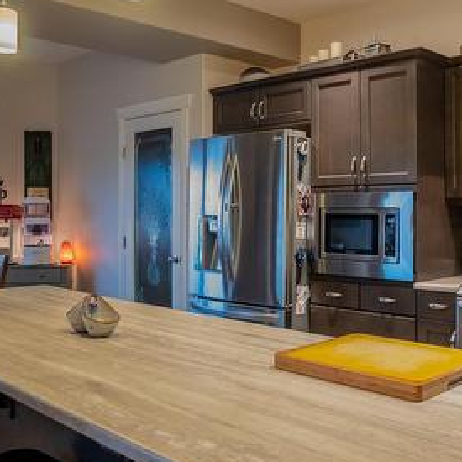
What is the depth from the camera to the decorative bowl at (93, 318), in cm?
179.6
